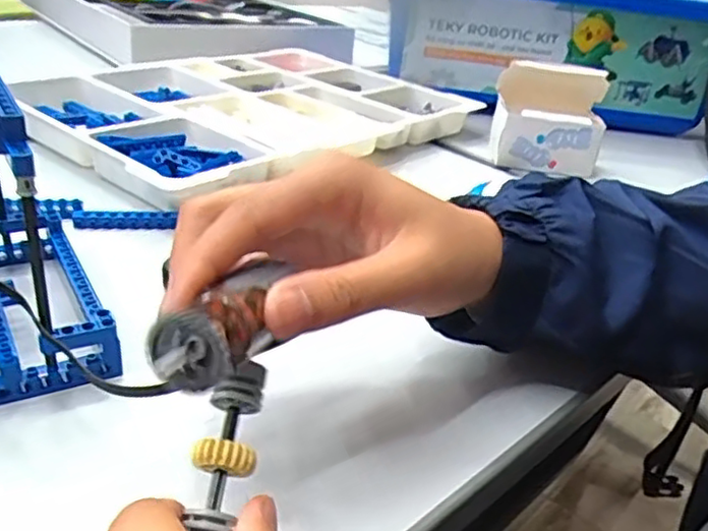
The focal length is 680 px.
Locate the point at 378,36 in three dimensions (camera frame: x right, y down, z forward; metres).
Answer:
(0.040, -0.367, 1.104)

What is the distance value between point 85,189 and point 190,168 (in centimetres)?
9.6

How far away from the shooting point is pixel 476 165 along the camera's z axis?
603mm

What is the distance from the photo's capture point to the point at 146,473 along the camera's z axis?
0.959 feet

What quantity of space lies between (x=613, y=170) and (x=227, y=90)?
434 millimetres

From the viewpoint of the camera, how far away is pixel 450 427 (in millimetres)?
299

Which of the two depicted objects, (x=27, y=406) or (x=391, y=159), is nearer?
(x=27, y=406)

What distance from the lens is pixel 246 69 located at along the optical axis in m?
0.706

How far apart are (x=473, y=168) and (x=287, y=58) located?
0.288 metres

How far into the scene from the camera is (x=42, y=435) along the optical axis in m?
0.275

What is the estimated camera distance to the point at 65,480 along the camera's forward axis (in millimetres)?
277

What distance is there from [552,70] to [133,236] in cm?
37.7

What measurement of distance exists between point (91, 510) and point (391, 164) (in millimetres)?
395

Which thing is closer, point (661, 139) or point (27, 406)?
point (27, 406)

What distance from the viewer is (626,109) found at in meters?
0.738

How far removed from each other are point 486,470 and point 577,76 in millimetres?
424

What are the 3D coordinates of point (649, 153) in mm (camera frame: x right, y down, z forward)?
(327, -124, 757)

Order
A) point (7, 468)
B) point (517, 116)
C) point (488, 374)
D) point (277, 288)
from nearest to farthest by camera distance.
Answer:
point (277, 288), point (7, 468), point (488, 374), point (517, 116)

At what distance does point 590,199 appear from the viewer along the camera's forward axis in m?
0.320

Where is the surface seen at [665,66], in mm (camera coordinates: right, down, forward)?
(327, -208, 719)

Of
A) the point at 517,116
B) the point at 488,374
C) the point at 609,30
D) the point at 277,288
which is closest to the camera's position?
the point at 277,288

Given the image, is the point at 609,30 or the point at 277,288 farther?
the point at 609,30

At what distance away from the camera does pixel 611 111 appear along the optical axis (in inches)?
29.09
